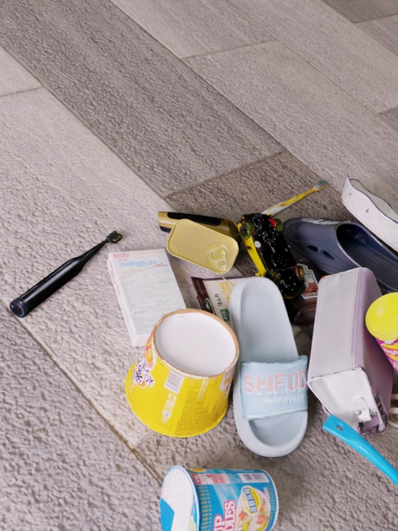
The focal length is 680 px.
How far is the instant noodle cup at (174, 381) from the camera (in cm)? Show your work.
Edges: (183, 308), (183, 438)
Actual size across the view: about 16.3 cm
Size in pixels = 438 - 308 = 130 px
Distance from the camera = focal length * actual size / size in pixels = 680 * 16.3 / 130 = 85.3 cm
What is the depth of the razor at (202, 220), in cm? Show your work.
Edges: (157, 220), (237, 230)
Actual size across the view: about 13.0 cm
Size in pixels = sqrt((237 - 157)^2 + (230 - 220)^2) = 81 px
Distance from the camera = focal length * actual size / size in pixels = 680 * 13.0 / 81 = 109.1 cm
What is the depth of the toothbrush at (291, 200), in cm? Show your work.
Edges: (264, 214), (325, 182)
Actual size across the view: about 12.8 cm
Size in pixels = sqrt((325 - 264)^2 + (214 - 182)^2) = 69 px
Distance from the camera = focal length * actual size / size in pixels = 680 * 12.8 / 69 = 126.1 cm
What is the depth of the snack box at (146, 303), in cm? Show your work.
Edges: (113, 252), (143, 346)
Actual size across the view: about 14.2 cm
Size in pixels = sqrt((143 - 113)^2 + (346 - 252)^2) = 99 px
Distance from the camera = focal length * actual size / size in pixels = 680 * 14.2 / 99 = 97.5 cm
